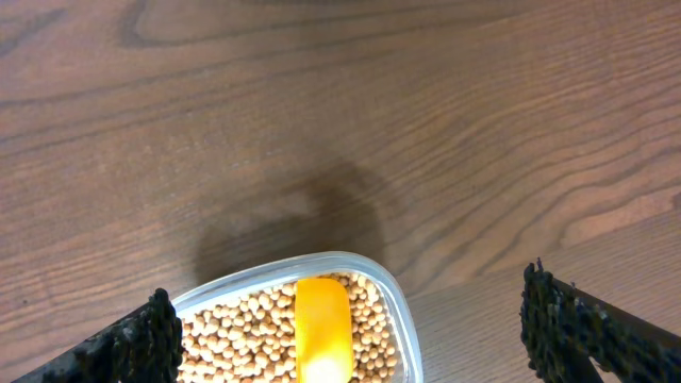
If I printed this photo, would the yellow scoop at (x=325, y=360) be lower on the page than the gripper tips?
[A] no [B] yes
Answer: B
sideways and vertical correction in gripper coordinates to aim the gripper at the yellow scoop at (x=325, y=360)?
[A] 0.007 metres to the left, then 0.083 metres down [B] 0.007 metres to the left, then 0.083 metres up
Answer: A
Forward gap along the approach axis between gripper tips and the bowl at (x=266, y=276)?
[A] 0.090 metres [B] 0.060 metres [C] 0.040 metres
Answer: A
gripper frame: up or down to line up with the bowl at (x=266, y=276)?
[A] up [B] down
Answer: B
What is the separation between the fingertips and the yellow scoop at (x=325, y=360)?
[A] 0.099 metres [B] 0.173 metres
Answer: A
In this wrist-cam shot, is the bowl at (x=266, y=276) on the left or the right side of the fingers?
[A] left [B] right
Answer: A
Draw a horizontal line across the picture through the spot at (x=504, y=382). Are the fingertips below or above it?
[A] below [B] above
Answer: B
